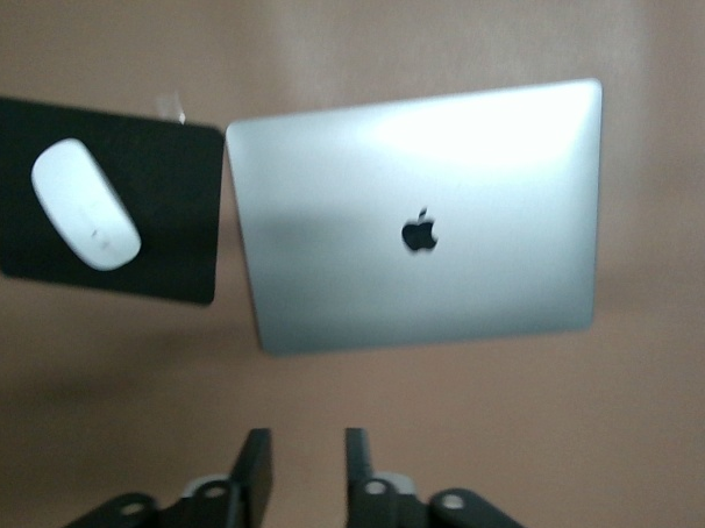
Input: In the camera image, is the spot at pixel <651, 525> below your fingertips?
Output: Yes
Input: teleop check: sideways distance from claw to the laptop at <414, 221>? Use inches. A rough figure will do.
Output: Right 3 inches
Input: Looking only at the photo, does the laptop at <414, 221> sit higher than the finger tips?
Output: Yes
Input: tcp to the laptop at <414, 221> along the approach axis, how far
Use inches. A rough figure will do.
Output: Approximately 9 inches
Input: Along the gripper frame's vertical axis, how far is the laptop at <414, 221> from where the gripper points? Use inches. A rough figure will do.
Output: Up 4 inches
